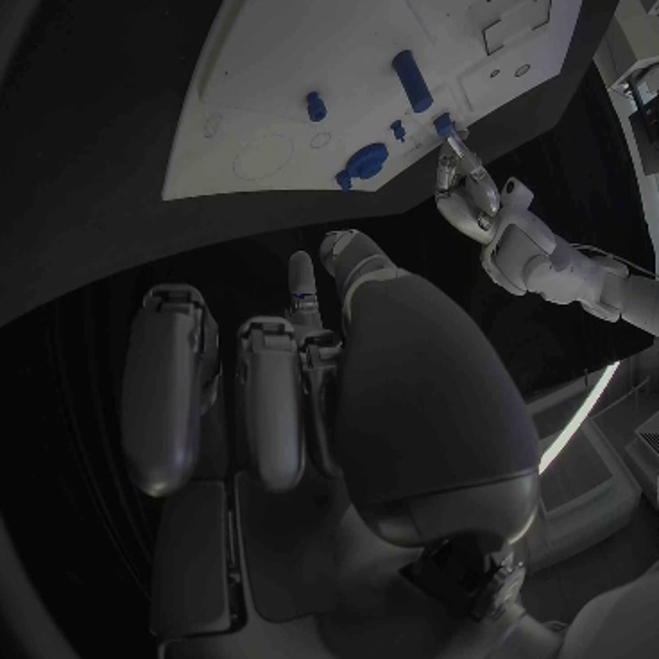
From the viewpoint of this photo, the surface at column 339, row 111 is 170 mm away.
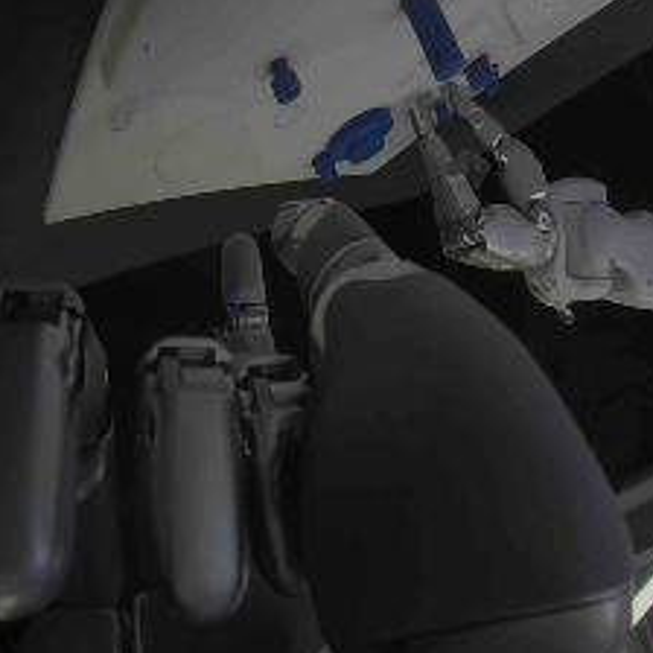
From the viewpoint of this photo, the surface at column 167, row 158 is 212 mm away.
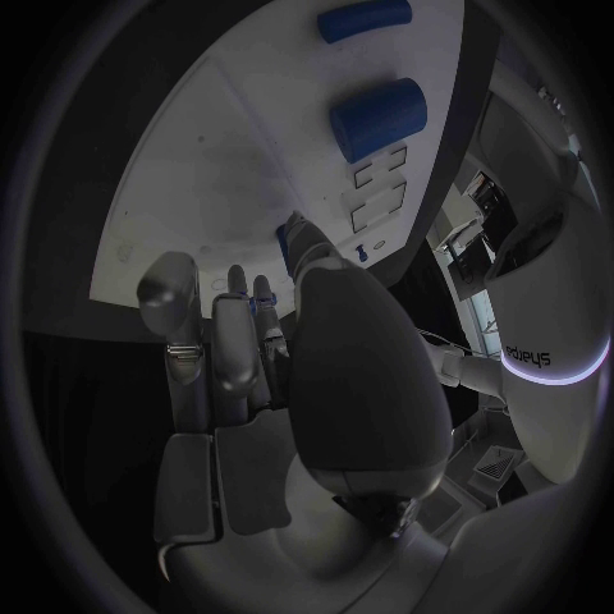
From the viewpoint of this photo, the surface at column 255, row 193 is 109 mm away.
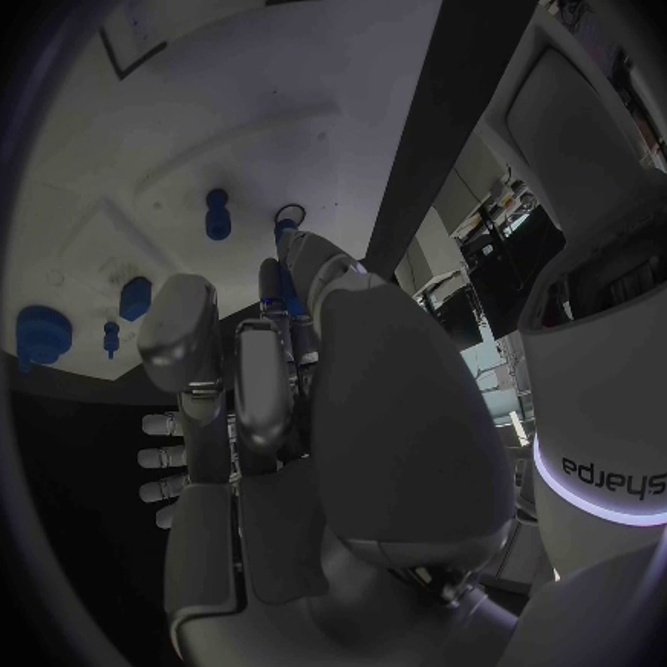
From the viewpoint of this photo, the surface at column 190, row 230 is 103 mm away.
